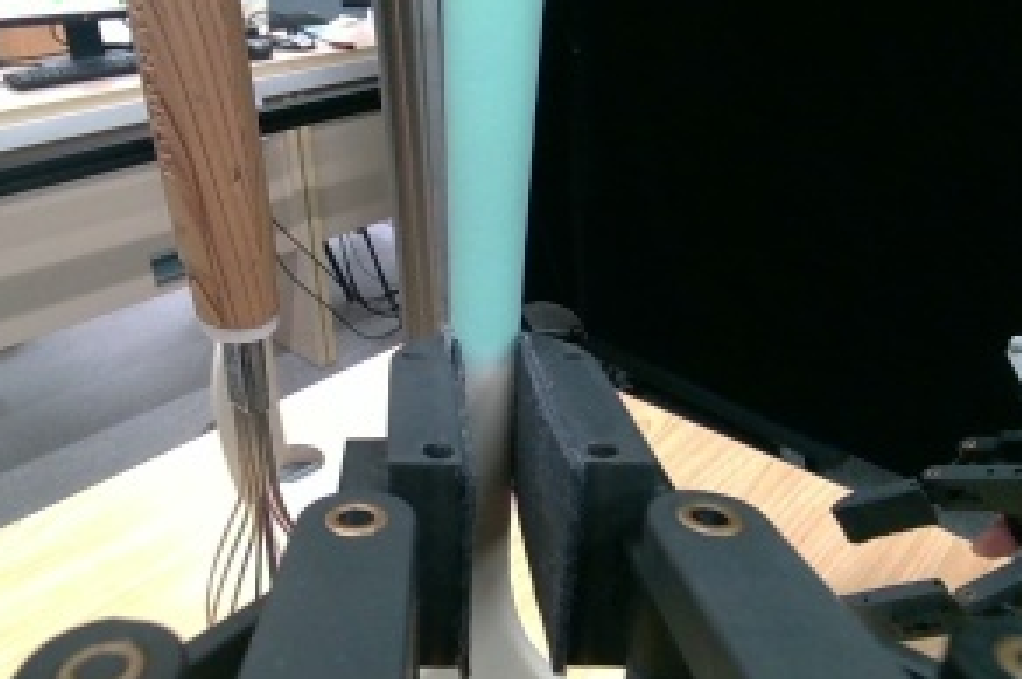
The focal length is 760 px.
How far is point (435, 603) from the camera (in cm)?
8.0
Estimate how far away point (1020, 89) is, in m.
0.74
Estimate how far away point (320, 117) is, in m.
1.34
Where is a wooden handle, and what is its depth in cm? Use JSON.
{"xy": [187, 22], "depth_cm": 12.4}
